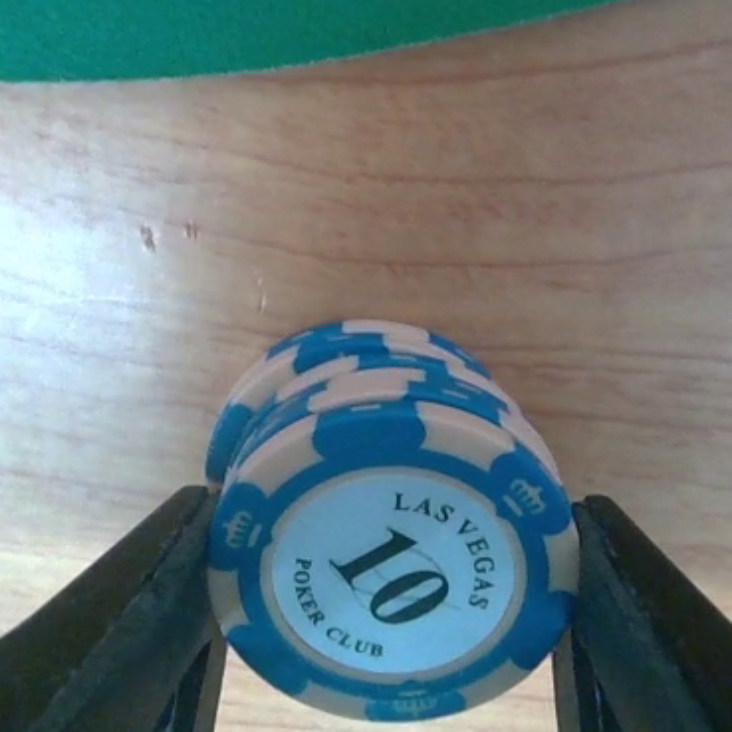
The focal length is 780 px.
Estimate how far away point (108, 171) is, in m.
0.090
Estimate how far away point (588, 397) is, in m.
0.100
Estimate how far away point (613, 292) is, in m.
0.095
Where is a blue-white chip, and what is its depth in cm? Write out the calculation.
Pixel: (395, 542)
Endpoints: (242, 455), (541, 660)
Span in the image = sqrt((541 - 242)^2 + (660 - 455)^2) = 363 px
Actual span: about 3.9 cm
Depth = focal length * actual span / span in the image = 780 * 3.9 / 363 = 8.4 cm
